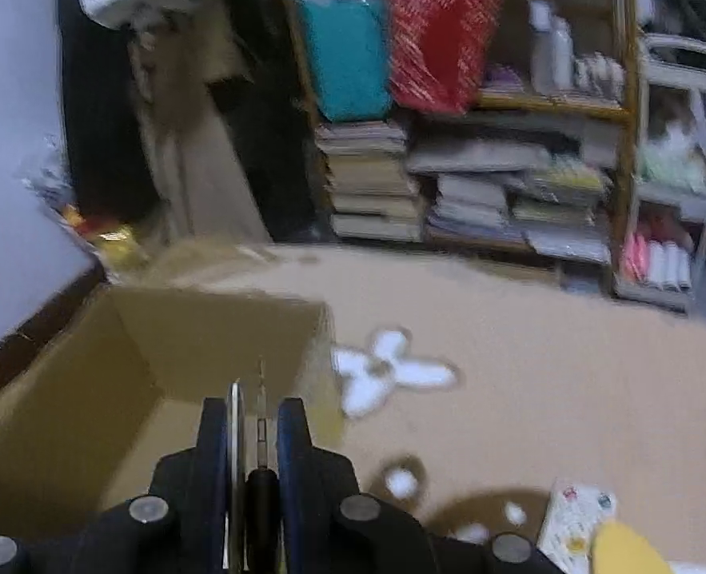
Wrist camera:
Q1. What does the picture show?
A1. A black gripper holds a thin tool beside an open box on a beige surface with small white items, with cluttered shelves of stacked papers and bottles behind.

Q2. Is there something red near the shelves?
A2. Yes, a red item hangs in front of the shelves.

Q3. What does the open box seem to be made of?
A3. Brown cardboard

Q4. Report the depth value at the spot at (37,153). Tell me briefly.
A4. Roughly 0.957m.

